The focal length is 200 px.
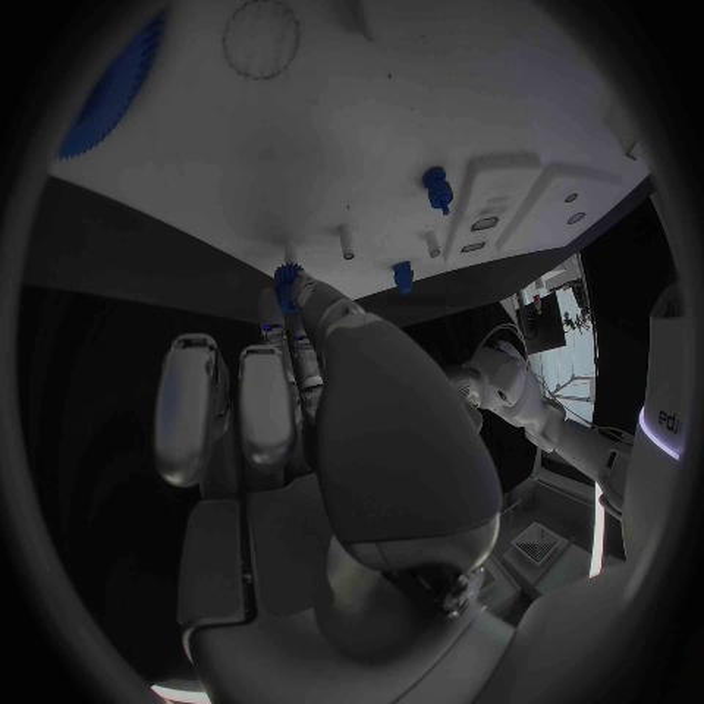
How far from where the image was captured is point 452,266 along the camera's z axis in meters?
0.216

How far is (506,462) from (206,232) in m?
1.670

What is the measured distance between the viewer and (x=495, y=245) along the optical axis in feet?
0.547

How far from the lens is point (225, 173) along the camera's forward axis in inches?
2.52

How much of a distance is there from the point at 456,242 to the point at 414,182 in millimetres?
80

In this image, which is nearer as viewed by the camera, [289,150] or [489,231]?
[289,150]

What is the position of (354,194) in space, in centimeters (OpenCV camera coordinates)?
(0.4, -7.2, 9.8)

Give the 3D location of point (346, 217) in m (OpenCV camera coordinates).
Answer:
(0.000, -0.069, 0.117)

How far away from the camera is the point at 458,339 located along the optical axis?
1057 mm

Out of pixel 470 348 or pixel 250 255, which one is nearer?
pixel 250 255

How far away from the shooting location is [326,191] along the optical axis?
9.2 cm

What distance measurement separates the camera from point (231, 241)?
10.6 cm

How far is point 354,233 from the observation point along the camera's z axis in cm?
13.4

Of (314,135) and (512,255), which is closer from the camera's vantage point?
(314,135)

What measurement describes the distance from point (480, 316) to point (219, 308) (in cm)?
139.2

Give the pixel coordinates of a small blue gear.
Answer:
(288, 275)

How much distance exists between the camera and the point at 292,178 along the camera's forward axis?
79 mm

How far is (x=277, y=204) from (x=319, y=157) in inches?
1.28
